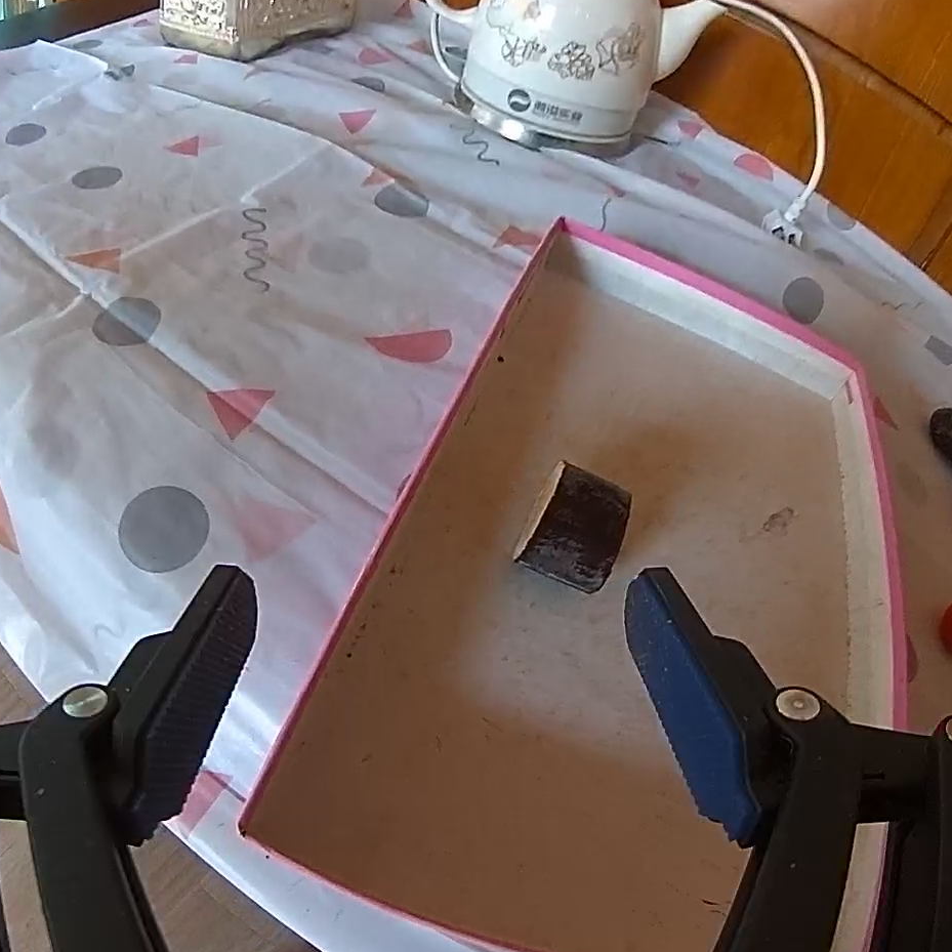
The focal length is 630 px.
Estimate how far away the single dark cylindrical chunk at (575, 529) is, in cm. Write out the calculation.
True size ≈ 3.5 cm
Opposite edges: (554, 580), (599, 477)
Size in pixels = √((599 − 554)² + (580 − 477)²) = 112 px
Distance = focal length × true size / size in pixels = 630 × 3.5 / 112 = 19.7 cm
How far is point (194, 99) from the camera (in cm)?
40.4
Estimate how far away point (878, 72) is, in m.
0.392
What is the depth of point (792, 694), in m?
0.072
